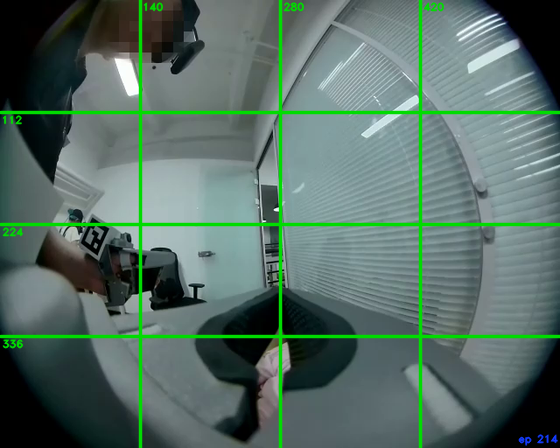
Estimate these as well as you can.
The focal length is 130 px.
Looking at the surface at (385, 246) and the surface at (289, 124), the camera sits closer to the surface at (385, 246).
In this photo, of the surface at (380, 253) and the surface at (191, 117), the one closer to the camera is the surface at (380, 253).
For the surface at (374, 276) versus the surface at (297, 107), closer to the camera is the surface at (374, 276).
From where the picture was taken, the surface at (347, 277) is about 22 inches away.
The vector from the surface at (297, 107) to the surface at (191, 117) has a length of 99 inches.
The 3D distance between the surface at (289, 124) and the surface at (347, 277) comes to 49 inches.
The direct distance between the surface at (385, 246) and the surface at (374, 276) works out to 5 inches.
